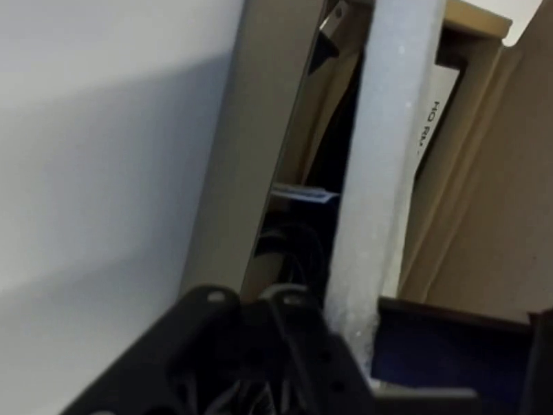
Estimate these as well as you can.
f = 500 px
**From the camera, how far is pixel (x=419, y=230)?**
288 millimeters

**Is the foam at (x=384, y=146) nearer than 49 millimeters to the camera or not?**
nope

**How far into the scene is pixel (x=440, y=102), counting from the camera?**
260 millimeters

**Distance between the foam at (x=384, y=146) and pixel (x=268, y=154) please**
82 millimeters

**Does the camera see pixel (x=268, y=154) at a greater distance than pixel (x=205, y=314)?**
yep

